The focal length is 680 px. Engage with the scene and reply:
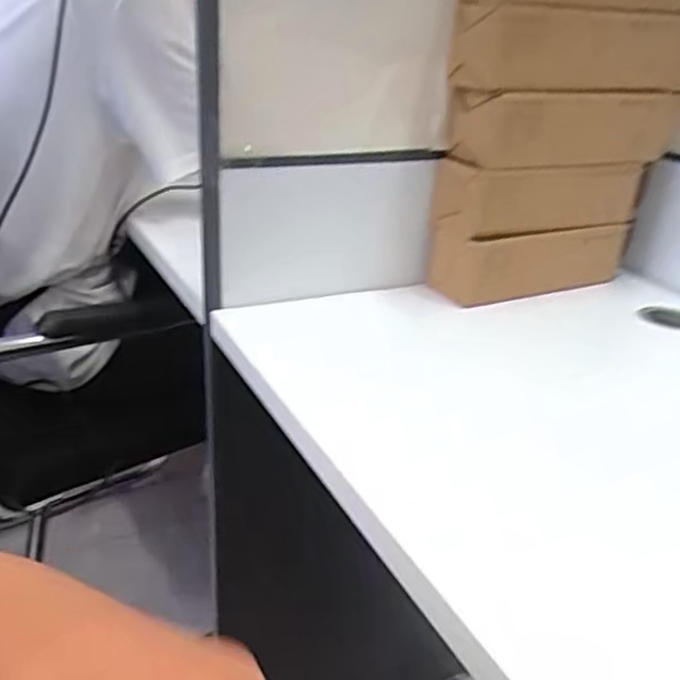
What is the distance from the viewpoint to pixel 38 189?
936mm

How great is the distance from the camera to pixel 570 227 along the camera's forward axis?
0.725 meters

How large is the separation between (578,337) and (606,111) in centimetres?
22.2

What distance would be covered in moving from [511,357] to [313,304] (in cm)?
21.3

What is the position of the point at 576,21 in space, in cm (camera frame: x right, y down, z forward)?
(20.3, -27.4, 61.6)

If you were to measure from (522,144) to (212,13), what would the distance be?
0.328 metres

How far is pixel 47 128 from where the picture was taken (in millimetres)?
923

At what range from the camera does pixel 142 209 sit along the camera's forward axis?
0.997 m

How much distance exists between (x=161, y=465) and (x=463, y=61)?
1284 millimetres

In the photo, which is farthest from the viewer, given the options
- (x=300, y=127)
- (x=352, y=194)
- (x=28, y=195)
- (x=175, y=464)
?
(x=175, y=464)

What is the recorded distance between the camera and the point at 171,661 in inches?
7.99

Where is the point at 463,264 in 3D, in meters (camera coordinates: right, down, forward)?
(0.121, -0.074, 0.687)

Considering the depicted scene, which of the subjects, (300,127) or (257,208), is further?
(300,127)

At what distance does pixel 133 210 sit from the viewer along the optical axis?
0.977 metres

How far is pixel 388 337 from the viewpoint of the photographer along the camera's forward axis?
0.716 m

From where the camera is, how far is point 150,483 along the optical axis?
1.677m

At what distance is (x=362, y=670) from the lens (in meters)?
1.295

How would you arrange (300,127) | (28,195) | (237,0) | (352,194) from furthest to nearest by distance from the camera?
(28,195)
(300,127)
(352,194)
(237,0)

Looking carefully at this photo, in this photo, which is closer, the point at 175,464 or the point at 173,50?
the point at 173,50

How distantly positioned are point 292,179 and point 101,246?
437 millimetres

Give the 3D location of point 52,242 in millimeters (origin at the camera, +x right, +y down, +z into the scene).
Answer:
(-392, -132, 919)

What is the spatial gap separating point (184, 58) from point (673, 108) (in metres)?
0.582

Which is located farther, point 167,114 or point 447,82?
point 167,114
